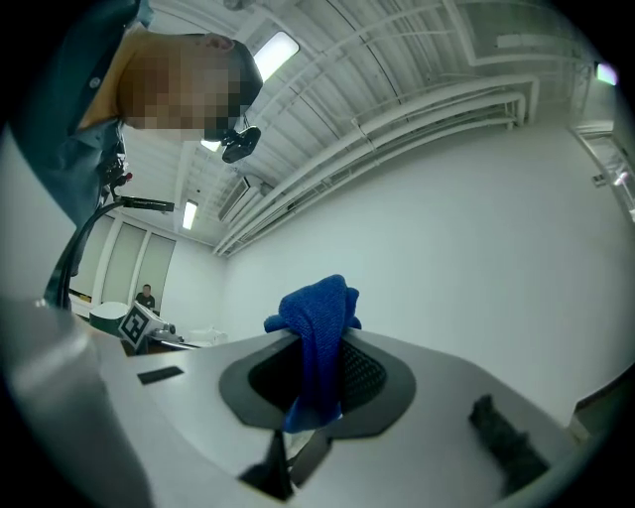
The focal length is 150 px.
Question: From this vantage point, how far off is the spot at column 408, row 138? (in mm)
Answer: Around 1077 mm.

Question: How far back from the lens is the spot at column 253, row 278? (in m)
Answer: Its depth is about 2.477 m.

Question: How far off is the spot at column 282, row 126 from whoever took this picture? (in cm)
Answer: 125.5 cm.

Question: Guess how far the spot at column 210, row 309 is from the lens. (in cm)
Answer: It's roughly 318.2 cm from the lens.

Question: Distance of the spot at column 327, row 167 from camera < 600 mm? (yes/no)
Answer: No

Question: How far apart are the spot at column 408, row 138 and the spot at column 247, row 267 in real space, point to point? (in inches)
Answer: The distance is about 123.5 in.

